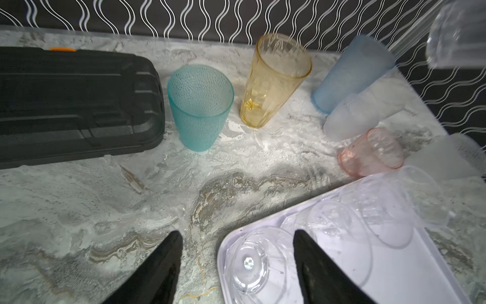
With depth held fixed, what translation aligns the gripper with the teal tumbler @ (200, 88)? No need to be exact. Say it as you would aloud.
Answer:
left: two inches / up: two inches
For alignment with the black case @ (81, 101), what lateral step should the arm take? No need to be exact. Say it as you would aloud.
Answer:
left: eight inches
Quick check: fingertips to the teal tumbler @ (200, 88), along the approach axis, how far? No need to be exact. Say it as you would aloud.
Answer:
seven inches
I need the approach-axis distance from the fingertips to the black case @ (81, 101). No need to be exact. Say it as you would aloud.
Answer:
six inches
